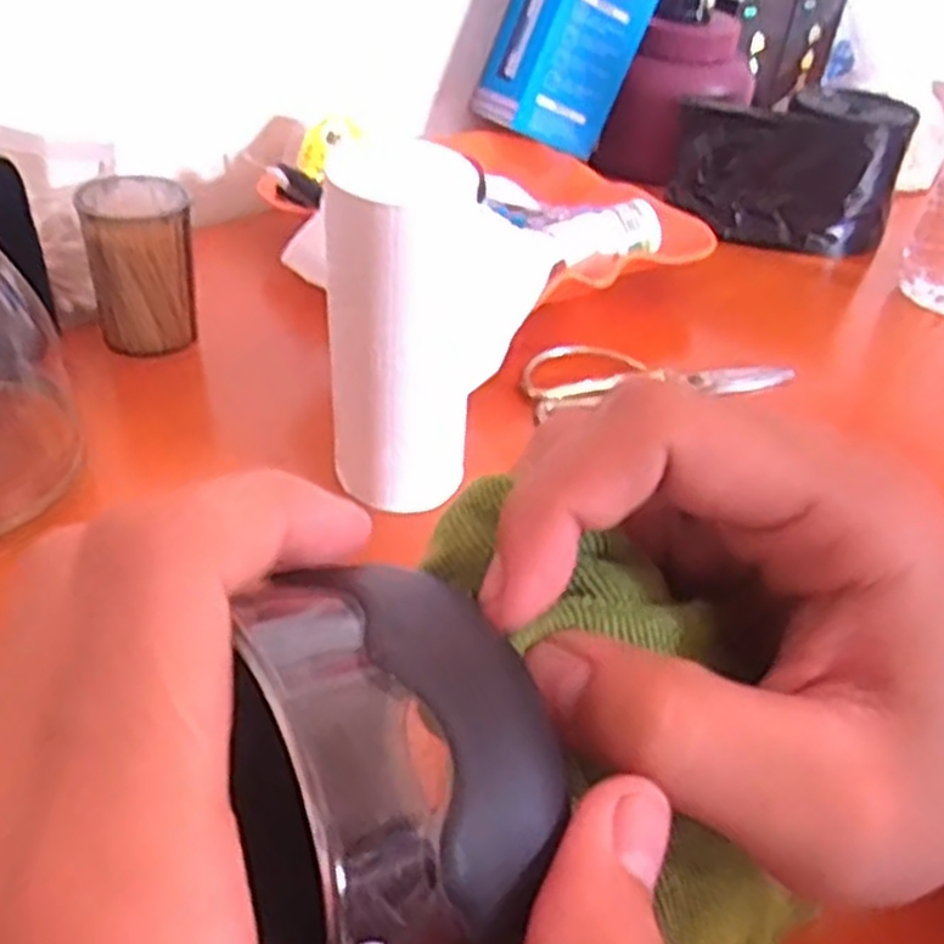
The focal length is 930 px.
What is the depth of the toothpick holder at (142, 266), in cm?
44.6
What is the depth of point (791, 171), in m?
0.58
